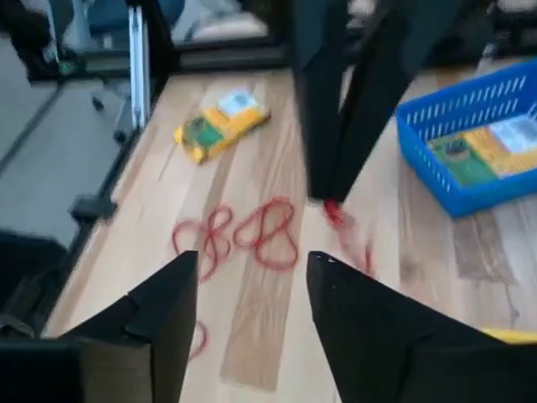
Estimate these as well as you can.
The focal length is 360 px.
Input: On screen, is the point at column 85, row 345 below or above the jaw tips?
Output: Below.
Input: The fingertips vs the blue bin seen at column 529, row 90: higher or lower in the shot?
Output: Lower.
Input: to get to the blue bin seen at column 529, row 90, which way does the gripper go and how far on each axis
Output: 0.290 m to the right, 0.036 m up and 0.269 m forward.
